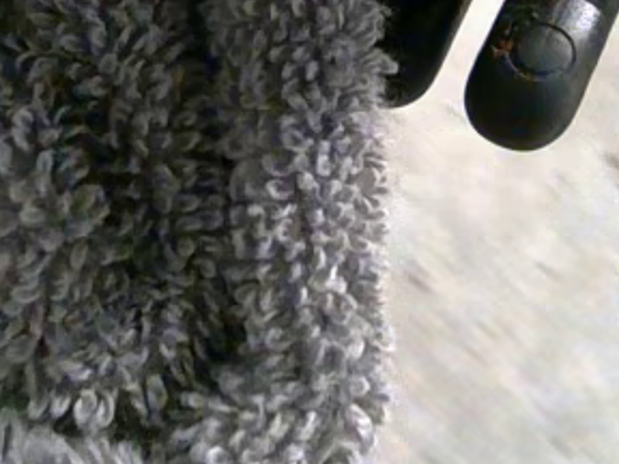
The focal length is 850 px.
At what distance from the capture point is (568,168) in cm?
61.7

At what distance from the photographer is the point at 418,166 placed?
58.4 cm

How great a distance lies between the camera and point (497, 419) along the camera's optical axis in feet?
1.849

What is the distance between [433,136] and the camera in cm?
59.1

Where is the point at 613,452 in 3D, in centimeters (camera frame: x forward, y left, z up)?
(58.1, -19.7, -14.1)

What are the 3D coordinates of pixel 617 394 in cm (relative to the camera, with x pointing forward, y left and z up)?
(59.1, -20.5, -10.6)

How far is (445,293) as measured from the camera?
22.48 inches

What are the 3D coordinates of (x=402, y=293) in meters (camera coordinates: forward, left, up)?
(0.563, -0.060, -0.038)

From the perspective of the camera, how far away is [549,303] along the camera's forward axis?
59.0 centimetres

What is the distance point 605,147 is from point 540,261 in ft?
0.348

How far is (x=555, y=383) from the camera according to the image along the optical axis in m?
0.580

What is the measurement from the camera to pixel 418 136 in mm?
588

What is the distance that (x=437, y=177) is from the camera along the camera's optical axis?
586 millimetres

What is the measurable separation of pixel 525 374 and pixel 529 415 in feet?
0.083
